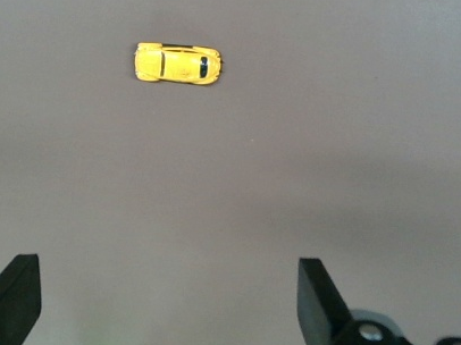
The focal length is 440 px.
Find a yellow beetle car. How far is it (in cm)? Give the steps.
Location: (159, 60)
Endpoints: (136, 61), (221, 66)
Apparent span = √((221 − 136)² + (66 − 61)²) = 85 px
Physical span ≈ 10.5 cm
Depth = focal length × physical span ÷ apparent span = 440 × 10.5 ÷ 85 = 54.4 cm
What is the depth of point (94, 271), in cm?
62.4
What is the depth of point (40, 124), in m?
0.584
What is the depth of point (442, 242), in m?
0.594
